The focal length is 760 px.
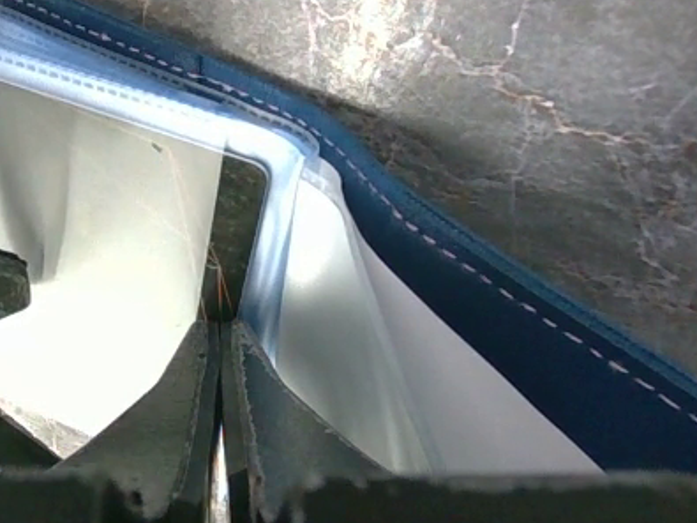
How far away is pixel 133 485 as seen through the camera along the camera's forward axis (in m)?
0.071

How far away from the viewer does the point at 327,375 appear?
13.4 cm

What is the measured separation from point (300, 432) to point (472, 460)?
4.9 cm

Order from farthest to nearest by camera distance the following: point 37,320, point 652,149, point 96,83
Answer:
point 37,320 → point 96,83 → point 652,149

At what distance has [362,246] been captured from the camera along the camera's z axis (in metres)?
0.122

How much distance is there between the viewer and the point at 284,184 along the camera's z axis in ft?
0.401

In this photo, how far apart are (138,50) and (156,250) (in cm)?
3.6

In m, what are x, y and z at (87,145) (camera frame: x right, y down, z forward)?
(-0.047, -0.021, 0.130)

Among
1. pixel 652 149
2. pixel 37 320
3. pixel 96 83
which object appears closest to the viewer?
pixel 652 149

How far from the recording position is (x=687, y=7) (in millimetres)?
93

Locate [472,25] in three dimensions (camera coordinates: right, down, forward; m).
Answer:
(0.016, -0.031, 0.104)

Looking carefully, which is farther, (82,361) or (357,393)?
(82,361)

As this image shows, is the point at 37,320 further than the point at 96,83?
Yes

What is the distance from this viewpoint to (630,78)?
99mm

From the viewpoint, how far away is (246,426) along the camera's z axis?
9.0 cm

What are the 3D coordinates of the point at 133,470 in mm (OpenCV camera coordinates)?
(-22, 21, 75)

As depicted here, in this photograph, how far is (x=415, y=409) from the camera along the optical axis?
0.128 m

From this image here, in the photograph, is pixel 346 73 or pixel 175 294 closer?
pixel 346 73

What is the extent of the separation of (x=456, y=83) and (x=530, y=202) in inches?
0.78

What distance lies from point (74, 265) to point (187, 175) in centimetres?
3.8

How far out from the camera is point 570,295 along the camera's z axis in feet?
0.384
